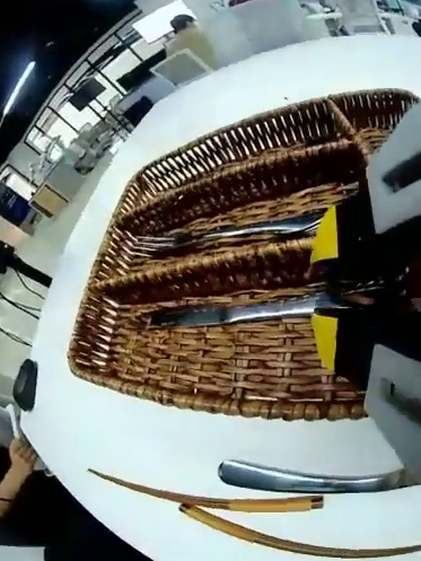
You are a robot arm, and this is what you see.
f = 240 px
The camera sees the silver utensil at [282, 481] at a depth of ten centimetres.
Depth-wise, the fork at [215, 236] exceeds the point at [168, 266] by five centimetres.
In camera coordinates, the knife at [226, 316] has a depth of eighteen centimetres.
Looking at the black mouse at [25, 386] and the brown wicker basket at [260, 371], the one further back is the black mouse.
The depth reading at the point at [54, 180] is three hundred fifty-three centimetres.
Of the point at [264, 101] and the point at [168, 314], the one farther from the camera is the point at [264, 101].
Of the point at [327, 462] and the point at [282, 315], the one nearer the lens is the point at [327, 462].
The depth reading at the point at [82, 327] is twenty centimetres.
